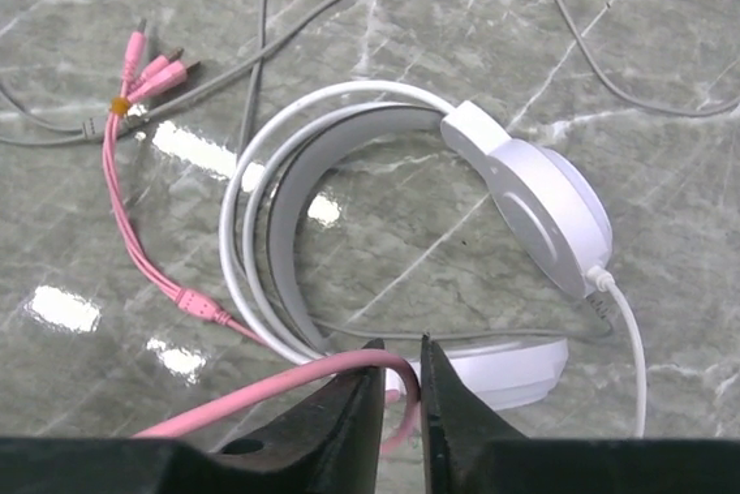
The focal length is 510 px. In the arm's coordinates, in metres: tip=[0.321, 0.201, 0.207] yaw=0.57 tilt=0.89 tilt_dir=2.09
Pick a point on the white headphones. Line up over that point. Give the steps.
White headphones: pixel (553, 211)
Where the gripper would land: (396, 319)
Gap right in the image ~ 0.078 m
Gap up in the image ~ 0.058 m
Image right, in the arm's axes = (cos(yaw), sin(yaw)) = (cos(0.57), sin(0.57)) = (0.842, 0.540)
Image up, in the arm's axes = (-sin(yaw), cos(yaw)) = (-0.540, 0.842)
Move = gap right * image right + gap up * image up = 0.078 * (0.842, 0.540) + 0.058 * (-0.540, 0.842) = (0.034, 0.091) m
Target = tip + move = (0.321, 0.201) + (0.034, 0.091) = (0.355, 0.292) m
Length of the move = sqrt(0.034**2 + 0.091**2) = 0.097 m
Lined up already (within 0.02 m)? 0.097 >= 0.02, so no
